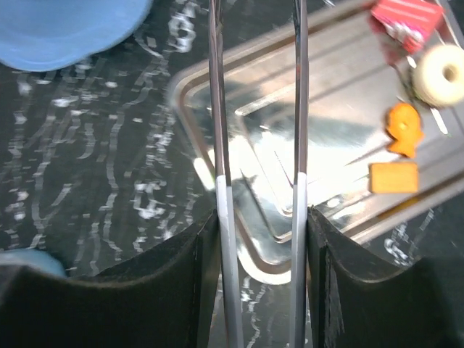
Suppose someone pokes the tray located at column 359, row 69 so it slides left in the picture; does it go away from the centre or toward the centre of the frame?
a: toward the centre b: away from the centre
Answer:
a: toward the centre
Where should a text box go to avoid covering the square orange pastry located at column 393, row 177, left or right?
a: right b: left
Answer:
b: left
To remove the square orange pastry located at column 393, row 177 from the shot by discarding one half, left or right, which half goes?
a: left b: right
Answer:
b: right
